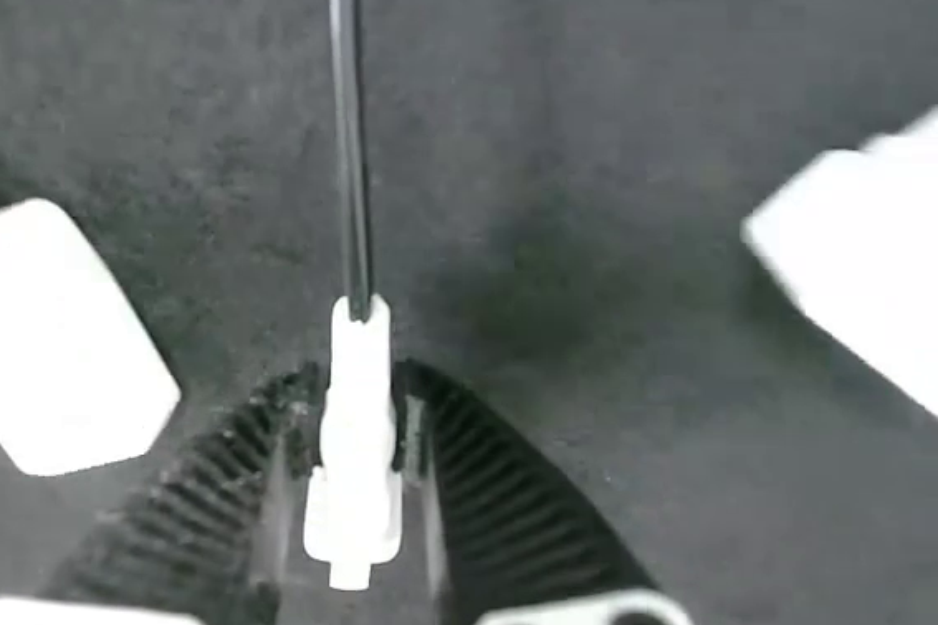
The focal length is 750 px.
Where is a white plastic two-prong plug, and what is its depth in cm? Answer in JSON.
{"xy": [369, 503], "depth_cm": 12.2}
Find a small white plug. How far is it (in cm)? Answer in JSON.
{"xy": [17, 305], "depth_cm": 13.2}
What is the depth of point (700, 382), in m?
0.15
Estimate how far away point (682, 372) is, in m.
0.15
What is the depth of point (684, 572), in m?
0.18
